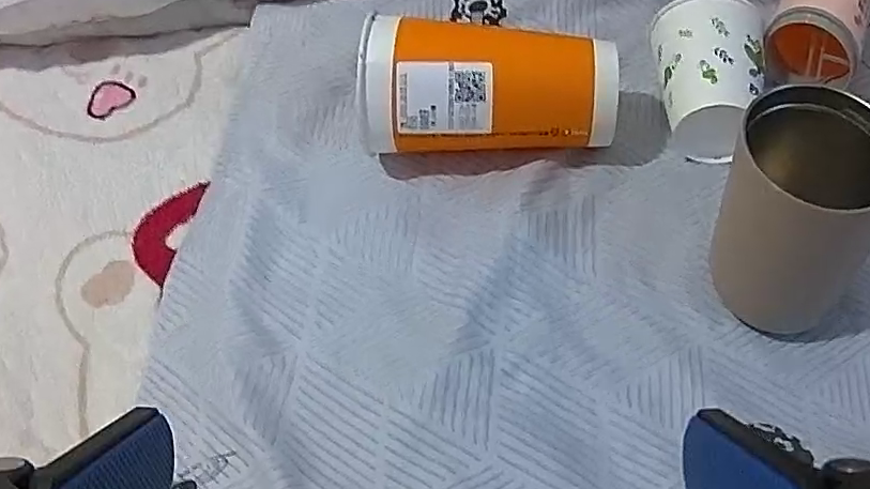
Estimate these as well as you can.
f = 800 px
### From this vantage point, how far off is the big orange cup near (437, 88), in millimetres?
In this image, the depth of the big orange cup near (437, 88) is roughly 405 mm.

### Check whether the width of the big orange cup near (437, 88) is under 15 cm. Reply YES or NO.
YES

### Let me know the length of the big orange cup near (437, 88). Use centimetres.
The estimated length of the big orange cup near (437, 88) is 13.6 cm.

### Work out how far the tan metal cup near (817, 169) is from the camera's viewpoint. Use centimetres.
From the lens, the tan metal cup near (817, 169) is about 33.1 cm away.

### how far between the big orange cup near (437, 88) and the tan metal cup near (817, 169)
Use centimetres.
As the crow flies, the big orange cup near (437, 88) to the tan metal cup near (817, 169) is 19.2 cm.

